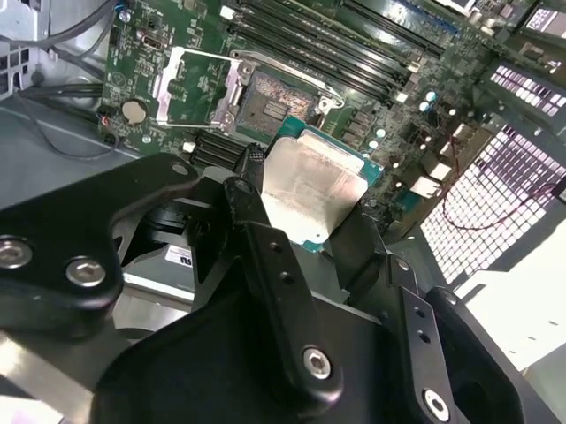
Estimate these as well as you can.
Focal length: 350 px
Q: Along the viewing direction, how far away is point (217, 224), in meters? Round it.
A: 0.11 meters
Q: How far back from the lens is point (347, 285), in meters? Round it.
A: 0.13 meters
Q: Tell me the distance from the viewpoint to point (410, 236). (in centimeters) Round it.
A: 33 centimeters
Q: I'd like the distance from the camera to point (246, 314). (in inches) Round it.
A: 3 inches
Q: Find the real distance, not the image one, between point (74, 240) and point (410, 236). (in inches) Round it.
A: 12 inches
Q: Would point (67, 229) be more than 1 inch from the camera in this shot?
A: yep
